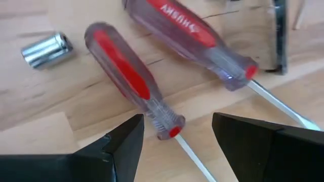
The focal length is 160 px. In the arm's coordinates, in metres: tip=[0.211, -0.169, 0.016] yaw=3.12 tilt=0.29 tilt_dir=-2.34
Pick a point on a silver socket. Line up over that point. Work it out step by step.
Silver socket: at (47, 49)
Going straight down, the gripper lands at: (174, 116)
Offset right in the picture ≈ -0.081 m
Offset up in the picture ≈ 0.047 m
Picture right, in the arm's axes = (cos(yaw), sin(yaw)) = (cos(3.12), sin(3.12)) = (-1.000, 0.022)
Picture up, in the arm's axes = (-sin(yaw), cos(yaw)) = (-0.022, -1.000)
Move = offset right × picture right + offset up × picture up = -0.081 × (-1.000, 0.022) + 0.047 × (-0.022, -1.000) = (0.080, -0.049) m
New position = tip + move = (0.211, -0.169) + (0.080, -0.049) = (0.291, -0.218) m
Distance to move = √(0.080² + (-0.049)²) = 0.094 m
Lined up before the move (within 0.02 m)? 0.094 ≥ 0.02, so no
